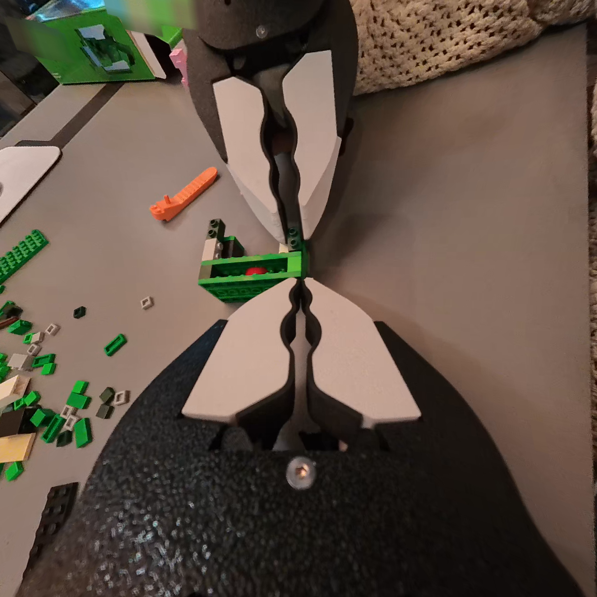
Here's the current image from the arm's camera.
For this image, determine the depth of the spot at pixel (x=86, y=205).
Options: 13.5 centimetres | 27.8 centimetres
27.8 centimetres
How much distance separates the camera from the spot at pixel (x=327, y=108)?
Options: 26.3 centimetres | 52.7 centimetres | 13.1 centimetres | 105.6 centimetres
13.1 centimetres
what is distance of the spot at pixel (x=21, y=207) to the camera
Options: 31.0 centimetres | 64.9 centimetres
31.0 centimetres
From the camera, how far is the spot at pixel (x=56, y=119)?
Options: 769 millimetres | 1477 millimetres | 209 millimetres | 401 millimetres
401 millimetres
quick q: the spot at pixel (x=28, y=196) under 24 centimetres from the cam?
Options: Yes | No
No
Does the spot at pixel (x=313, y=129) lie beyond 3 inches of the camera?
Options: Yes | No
Yes
